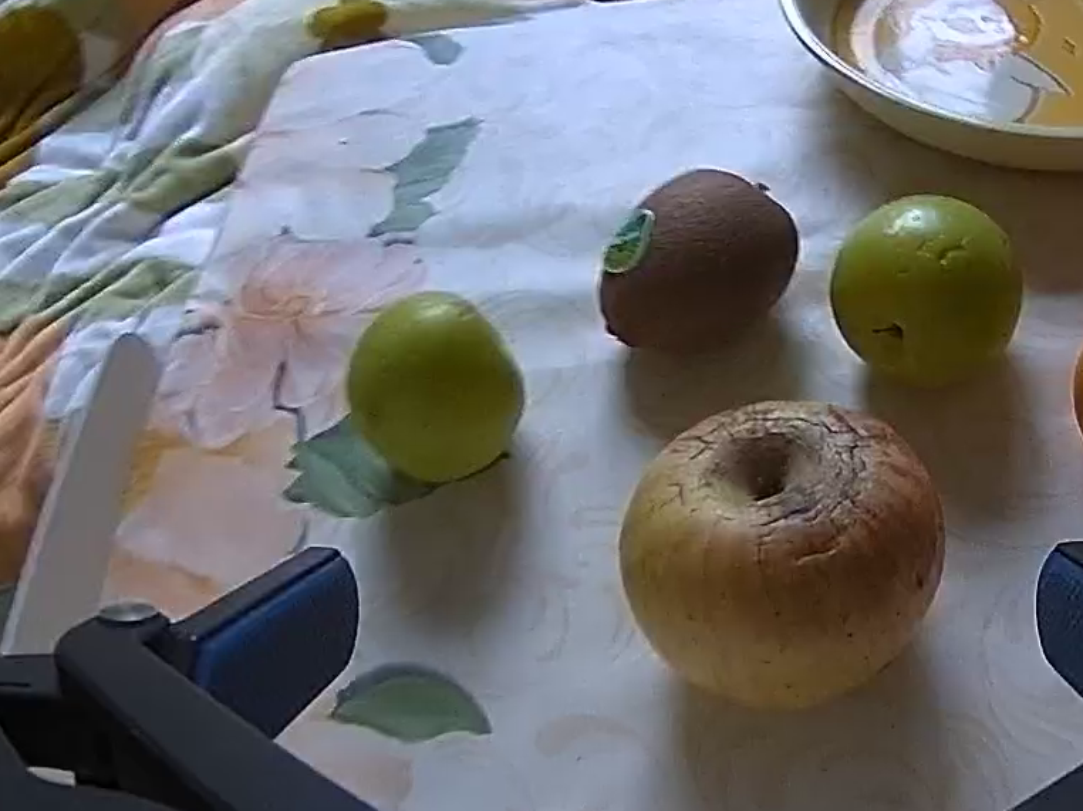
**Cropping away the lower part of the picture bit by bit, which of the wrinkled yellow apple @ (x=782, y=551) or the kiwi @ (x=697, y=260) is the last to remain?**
the kiwi

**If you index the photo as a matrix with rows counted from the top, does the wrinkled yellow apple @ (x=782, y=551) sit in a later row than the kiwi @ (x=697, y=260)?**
yes

